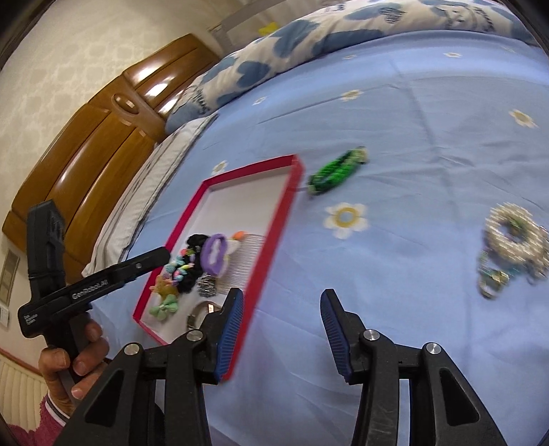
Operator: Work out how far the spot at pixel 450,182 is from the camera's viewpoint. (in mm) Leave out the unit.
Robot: 168
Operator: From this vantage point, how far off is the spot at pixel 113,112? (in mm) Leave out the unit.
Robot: 800
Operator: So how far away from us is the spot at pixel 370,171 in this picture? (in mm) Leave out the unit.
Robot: 235
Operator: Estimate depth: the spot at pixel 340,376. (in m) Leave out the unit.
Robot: 0.127
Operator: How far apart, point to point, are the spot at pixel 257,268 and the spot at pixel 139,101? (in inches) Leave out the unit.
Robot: 49.0
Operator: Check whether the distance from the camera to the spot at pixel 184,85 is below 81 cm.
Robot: No
